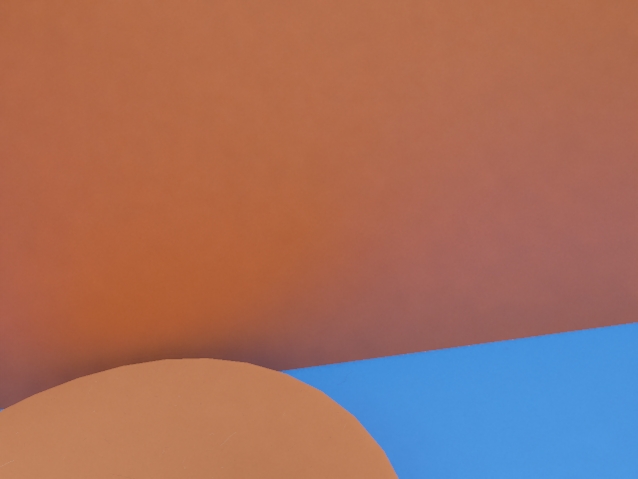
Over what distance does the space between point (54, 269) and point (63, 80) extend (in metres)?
0.068

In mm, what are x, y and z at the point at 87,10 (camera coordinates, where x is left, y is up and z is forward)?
(63, 62, 194)

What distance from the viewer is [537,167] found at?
0.211 m

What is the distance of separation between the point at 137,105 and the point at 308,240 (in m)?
0.067

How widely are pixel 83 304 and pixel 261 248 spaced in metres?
0.068

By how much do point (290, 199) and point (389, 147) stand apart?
0.035 meters

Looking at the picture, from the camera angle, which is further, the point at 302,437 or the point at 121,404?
the point at 121,404

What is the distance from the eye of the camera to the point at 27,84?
0.206 m

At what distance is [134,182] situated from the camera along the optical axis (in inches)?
8.72

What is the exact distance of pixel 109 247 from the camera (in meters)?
0.235

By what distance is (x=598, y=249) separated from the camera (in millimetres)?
224

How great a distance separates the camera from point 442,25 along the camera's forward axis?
0.625ft

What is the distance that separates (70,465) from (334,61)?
152 millimetres

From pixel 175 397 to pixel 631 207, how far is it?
15.6 centimetres

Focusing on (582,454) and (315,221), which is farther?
(315,221)

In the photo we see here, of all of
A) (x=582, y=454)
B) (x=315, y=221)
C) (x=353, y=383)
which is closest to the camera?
(x=582, y=454)

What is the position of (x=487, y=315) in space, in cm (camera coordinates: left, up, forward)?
(-5.7, -2.6, 24.1)

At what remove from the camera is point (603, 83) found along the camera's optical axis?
196 millimetres

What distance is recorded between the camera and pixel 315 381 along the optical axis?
251mm

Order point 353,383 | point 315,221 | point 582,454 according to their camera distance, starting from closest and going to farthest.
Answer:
point 582,454 < point 315,221 < point 353,383

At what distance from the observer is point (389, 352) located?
252mm

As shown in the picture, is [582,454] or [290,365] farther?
[290,365]

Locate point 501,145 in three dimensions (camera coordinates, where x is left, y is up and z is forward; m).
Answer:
(-0.053, 0.027, 0.208)
